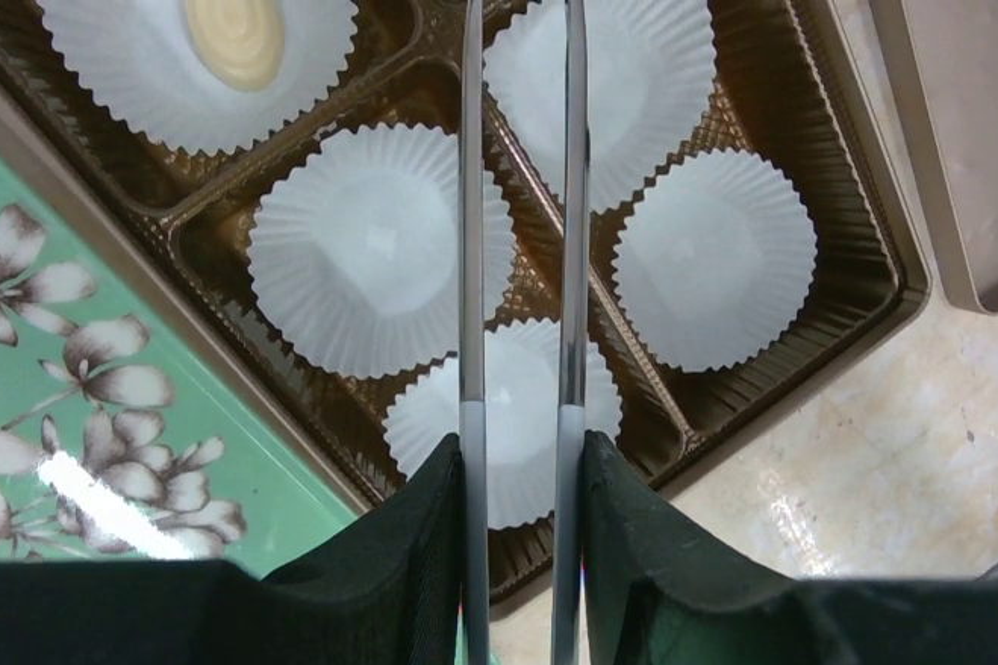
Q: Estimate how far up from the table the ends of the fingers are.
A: Approximately 10.9 centimetres.
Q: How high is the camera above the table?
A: Approximately 24.3 centimetres.
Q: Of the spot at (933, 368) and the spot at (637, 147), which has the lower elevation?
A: The spot at (933, 368).
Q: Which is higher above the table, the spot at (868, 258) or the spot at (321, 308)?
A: The spot at (868, 258).
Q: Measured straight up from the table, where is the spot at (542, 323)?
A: Approximately 2.9 centimetres.
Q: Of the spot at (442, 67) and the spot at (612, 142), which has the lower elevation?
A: The spot at (612, 142).
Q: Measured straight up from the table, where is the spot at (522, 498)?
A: Approximately 3.0 centimetres.
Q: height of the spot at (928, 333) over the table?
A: Approximately 0.0 centimetres.
